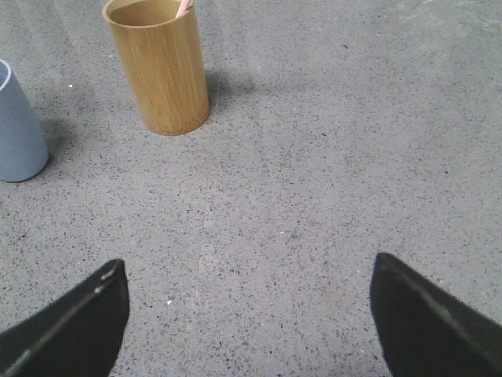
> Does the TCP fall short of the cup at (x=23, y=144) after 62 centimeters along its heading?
Nope.
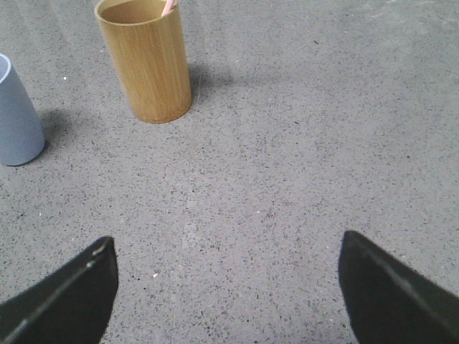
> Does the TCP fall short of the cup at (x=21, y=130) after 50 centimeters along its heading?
Nope.
